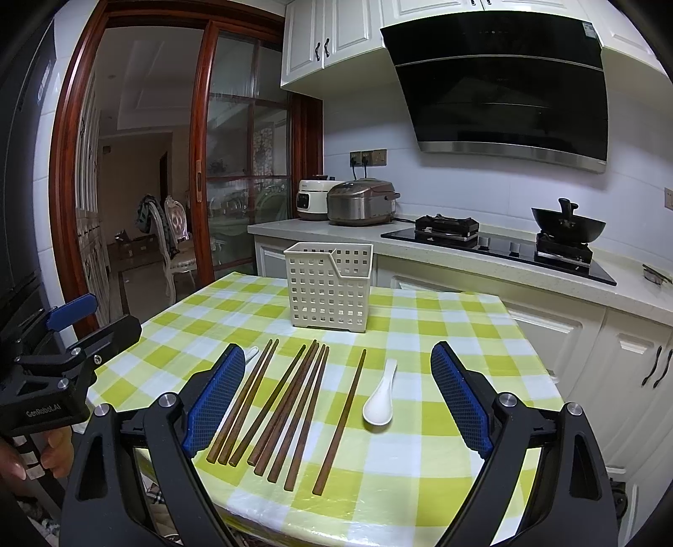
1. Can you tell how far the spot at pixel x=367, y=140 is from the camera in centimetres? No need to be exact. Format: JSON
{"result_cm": 138}
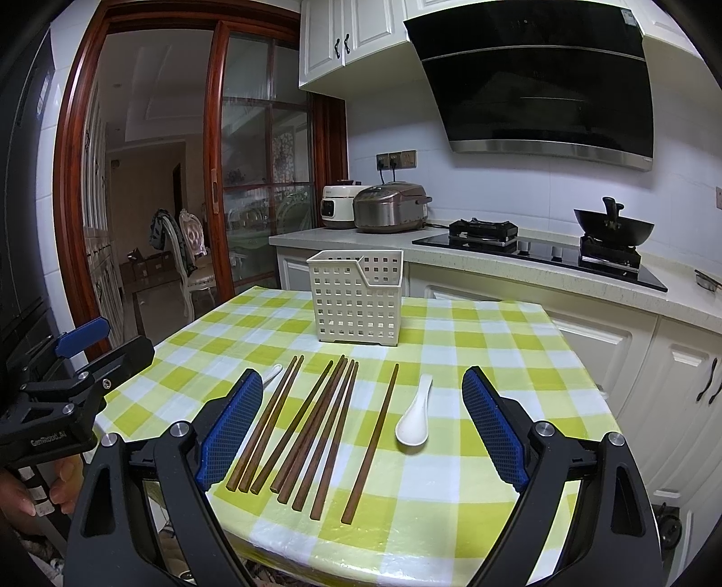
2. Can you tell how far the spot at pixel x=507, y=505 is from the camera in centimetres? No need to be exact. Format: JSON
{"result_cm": 18}
